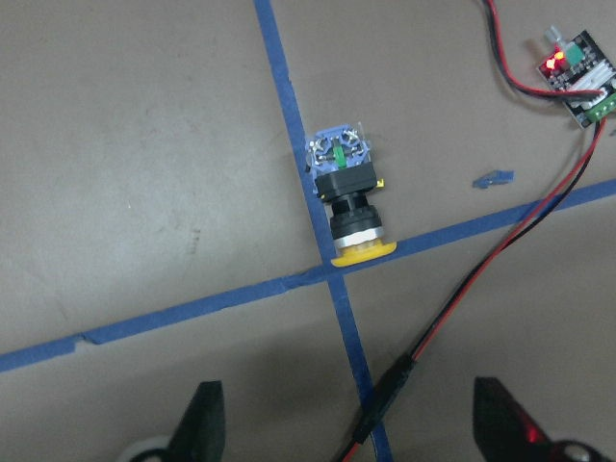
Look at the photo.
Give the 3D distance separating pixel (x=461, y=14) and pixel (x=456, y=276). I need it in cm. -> 16.5
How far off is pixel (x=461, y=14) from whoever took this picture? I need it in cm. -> 28.0
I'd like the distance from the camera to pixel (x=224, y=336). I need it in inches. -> 10.7
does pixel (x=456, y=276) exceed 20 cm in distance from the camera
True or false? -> true
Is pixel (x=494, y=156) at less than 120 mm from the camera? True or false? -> false
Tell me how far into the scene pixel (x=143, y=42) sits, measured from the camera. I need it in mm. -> 266
